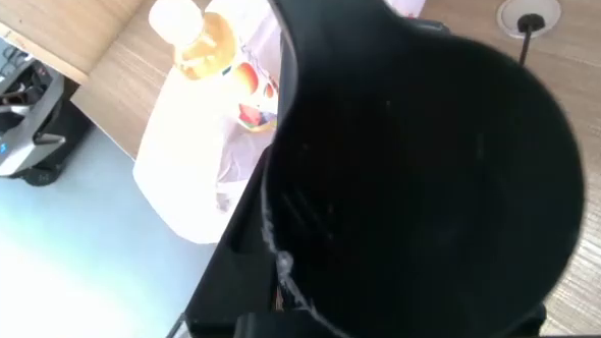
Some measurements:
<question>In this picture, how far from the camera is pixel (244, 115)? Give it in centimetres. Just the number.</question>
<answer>38.3</answer>
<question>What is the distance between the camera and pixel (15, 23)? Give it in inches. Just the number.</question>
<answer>20.5</answer>
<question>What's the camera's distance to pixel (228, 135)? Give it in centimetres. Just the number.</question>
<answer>42.4</answer>
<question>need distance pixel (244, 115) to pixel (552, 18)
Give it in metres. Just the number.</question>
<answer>0.346</answer>
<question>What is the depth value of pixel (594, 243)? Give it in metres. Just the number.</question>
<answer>0.261</answer>
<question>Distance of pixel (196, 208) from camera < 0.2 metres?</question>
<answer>nope</answer>
